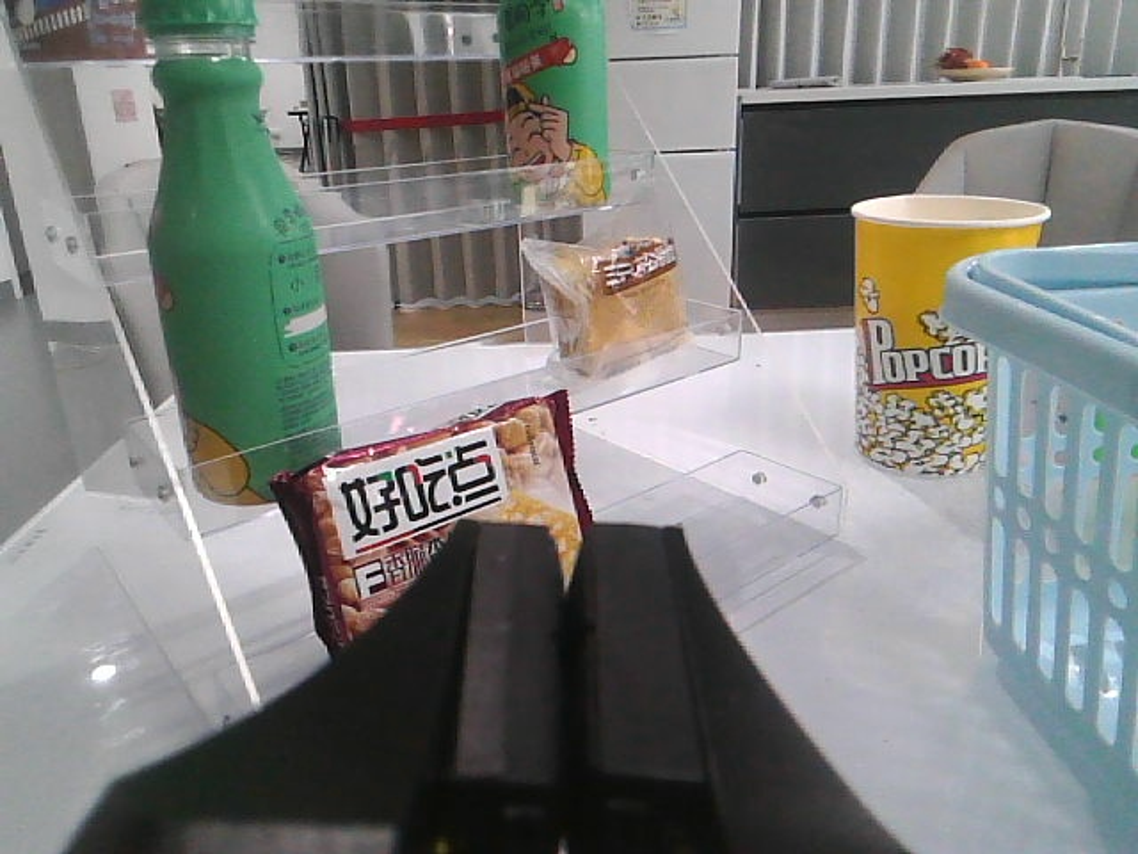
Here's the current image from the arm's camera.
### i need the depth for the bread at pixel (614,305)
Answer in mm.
483 mm

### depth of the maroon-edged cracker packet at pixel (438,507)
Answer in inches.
14.5 in

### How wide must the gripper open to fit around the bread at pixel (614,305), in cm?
8.0 cm

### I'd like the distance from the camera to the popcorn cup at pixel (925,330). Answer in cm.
56.0 cm

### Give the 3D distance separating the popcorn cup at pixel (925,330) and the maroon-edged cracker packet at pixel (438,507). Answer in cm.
35.2 cm

